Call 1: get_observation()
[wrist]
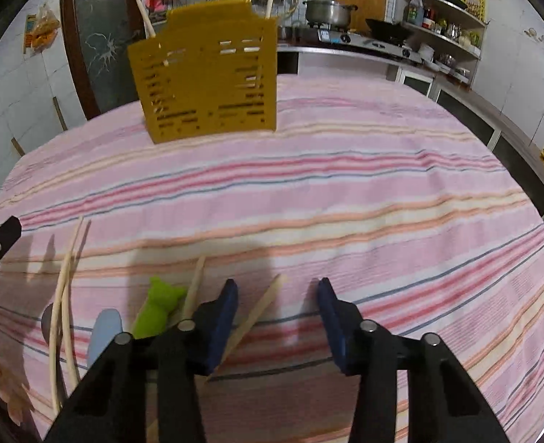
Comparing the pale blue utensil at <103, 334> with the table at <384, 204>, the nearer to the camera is the pale blue utensil.
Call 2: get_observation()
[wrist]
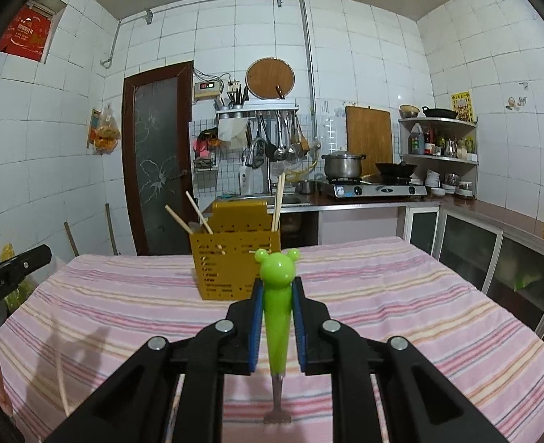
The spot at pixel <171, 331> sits 293 mm from the camera.
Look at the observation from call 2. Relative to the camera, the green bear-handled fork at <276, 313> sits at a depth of 105 mm.
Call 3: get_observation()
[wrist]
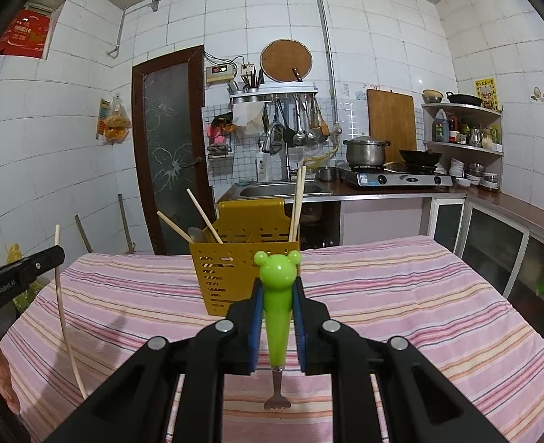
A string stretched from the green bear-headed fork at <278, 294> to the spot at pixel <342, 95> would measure 1673 mm.
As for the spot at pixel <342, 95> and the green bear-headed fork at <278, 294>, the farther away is the spot at pixel <342, 95>.
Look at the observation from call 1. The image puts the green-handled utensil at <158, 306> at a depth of 110 mm.
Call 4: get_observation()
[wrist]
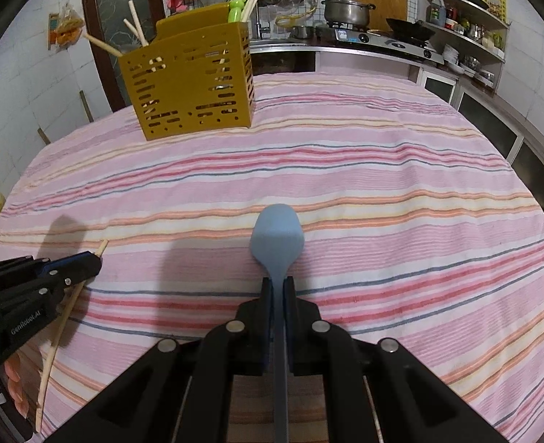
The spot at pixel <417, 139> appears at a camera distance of 206 mm.
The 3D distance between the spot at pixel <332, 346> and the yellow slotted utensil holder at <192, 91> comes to 267 mm.
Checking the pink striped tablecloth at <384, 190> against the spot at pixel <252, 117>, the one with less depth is the pink striped tablecloth at <384, 190>.
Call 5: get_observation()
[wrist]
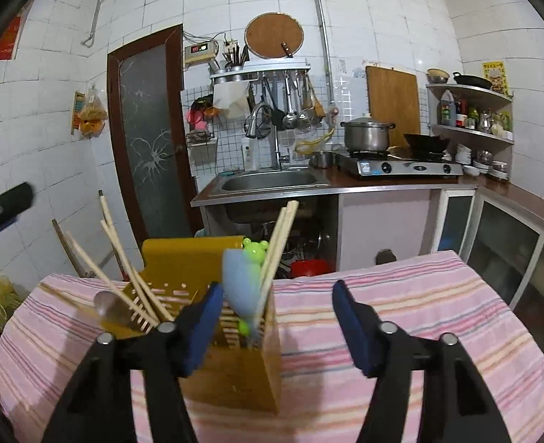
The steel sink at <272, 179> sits 1098 mm from the camera.
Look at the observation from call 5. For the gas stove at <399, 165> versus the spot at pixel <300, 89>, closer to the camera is the gas stove at <399, 165>.
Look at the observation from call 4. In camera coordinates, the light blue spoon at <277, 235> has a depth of 139 mm.
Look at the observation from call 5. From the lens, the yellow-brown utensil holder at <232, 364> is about 128 mm away.
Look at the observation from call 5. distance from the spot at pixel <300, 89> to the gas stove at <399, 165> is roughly 725 mm
